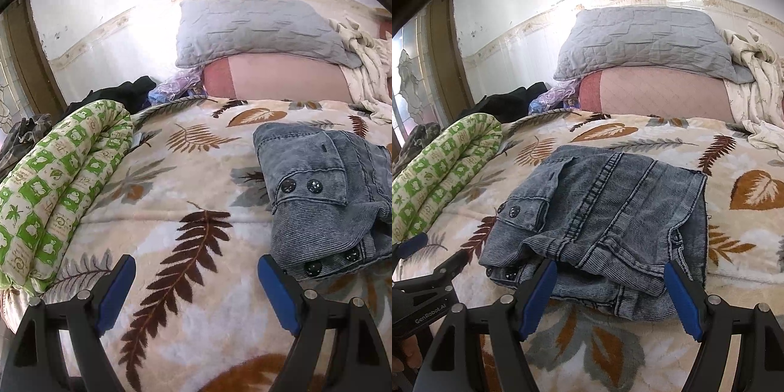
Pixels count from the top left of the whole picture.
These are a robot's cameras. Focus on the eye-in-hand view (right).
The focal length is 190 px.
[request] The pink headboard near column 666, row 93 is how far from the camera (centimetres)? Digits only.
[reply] 46.8
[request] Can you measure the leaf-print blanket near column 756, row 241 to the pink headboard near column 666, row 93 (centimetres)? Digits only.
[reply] 48.5
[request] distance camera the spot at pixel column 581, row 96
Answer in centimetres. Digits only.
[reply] 60.4
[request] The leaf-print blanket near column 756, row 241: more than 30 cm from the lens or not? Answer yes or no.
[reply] No.
